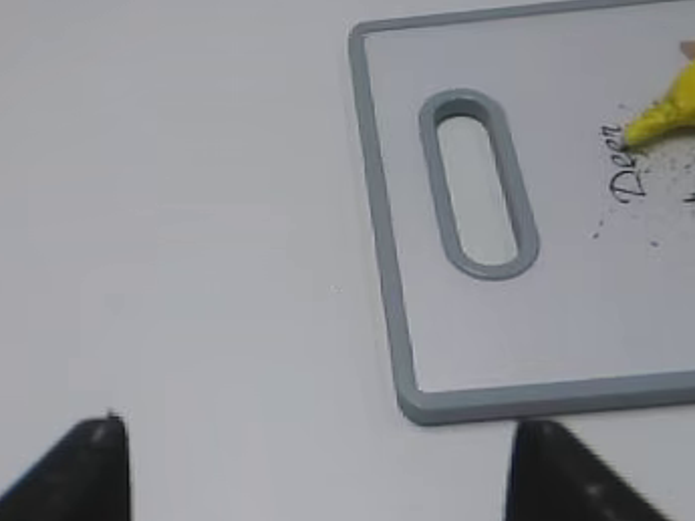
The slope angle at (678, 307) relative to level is 1 deg.
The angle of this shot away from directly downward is 37 deg.
